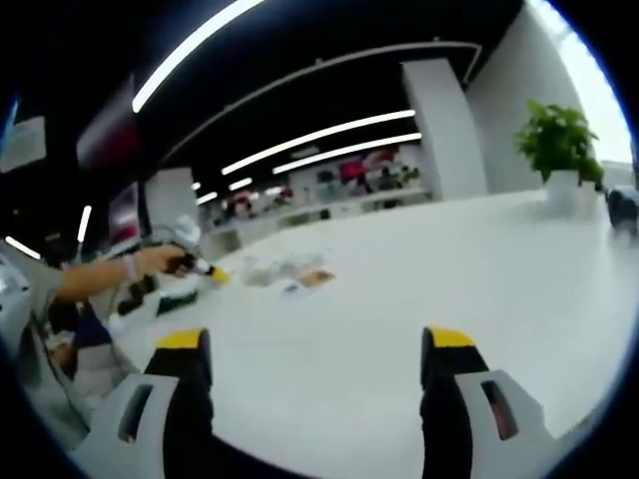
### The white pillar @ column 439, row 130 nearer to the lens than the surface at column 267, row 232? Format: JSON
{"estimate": true}

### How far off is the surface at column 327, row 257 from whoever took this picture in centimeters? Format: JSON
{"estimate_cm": 55.2}

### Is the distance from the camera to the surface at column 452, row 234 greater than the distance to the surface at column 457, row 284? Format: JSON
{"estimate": true}

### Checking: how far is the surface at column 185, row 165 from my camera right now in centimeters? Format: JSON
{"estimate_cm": 434.5}

